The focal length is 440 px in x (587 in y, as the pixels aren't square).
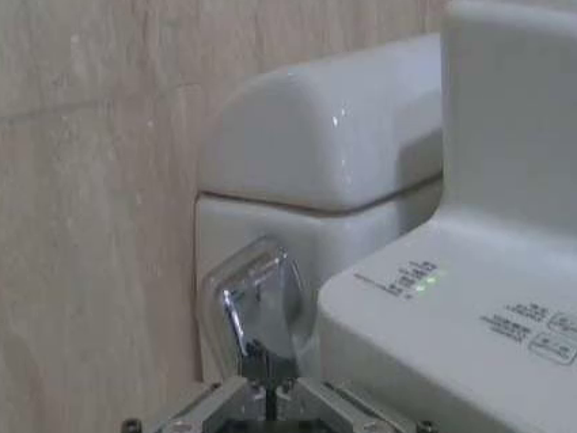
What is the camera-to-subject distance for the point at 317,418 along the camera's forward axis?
16.8cm

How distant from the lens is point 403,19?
0.485 m

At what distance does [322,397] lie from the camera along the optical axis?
168 mm

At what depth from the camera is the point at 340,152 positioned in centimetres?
23.9
